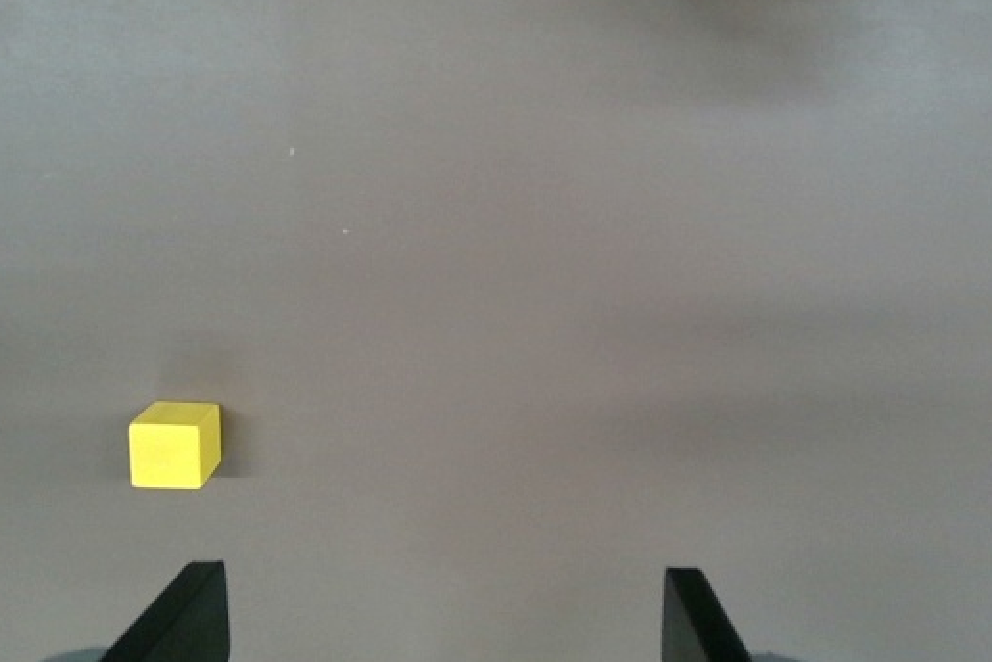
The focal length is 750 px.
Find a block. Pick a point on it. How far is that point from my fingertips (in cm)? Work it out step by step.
Where the fingertips would meet: pixel (452, 586), depth: about 16.4 cm
Block: pixel (171, 444), depth: about 52.8 cm
Ahead = object depth - fingertip depth = 52.8 - 16.4 = 36.4 cm
Right of the fingertips: about -22.5 cm
Down from the fingertips: about 3.2 cm
Straight-line distance = sqrt(ahead^2 + right^2 + down^2) = sqrt(36.4^2 + (-22.5)^2 + 3.2^2) = 42.9 cm
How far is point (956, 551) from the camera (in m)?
0.64
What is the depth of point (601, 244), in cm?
55.9
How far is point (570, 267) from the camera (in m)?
0.56
